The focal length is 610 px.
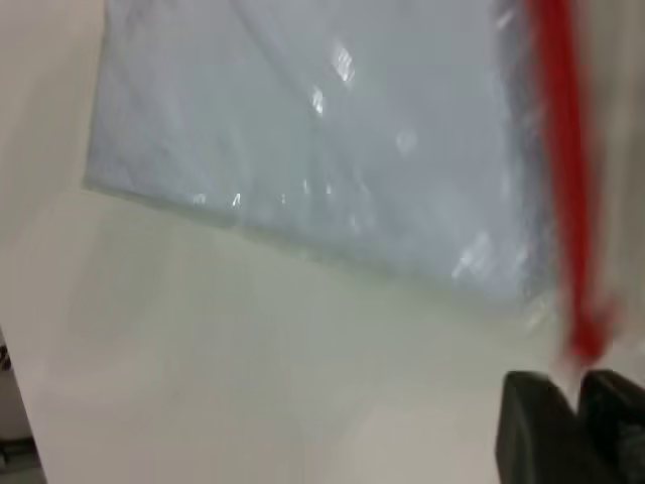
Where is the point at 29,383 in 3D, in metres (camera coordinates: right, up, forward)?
(-0.143, -0.068, 0.308)

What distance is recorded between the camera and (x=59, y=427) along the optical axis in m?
0.29

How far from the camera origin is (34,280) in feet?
1.00

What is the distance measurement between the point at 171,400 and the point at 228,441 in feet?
0.11

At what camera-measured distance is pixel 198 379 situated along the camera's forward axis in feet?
0.77

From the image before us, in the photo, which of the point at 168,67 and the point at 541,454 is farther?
the point at 168,67

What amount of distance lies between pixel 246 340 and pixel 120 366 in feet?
0.25

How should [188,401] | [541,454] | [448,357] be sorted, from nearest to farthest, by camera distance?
1. [541,454]
2. [448,357]
3. [188,401]

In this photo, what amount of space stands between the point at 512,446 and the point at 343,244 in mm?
96

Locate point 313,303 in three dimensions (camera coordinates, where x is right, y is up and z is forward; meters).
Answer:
(-0.001, -0.018, 0.200)

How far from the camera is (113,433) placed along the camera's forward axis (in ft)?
0.88

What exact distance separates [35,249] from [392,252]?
201mm

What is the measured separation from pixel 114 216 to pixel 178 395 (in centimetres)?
8.4

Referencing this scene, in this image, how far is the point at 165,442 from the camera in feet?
0.80

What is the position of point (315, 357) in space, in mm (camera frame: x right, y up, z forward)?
(0, -36, 198)

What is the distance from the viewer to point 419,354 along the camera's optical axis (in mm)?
177

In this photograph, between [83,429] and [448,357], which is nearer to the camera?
[448,357]

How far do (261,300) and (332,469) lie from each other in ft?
0.20

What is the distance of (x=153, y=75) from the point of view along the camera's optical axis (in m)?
0.26

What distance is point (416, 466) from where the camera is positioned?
17.6cm

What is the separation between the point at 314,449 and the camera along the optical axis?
19.8cm

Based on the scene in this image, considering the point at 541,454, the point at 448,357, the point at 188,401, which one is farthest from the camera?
the point at 188,401

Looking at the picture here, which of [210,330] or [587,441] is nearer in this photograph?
[587,441]
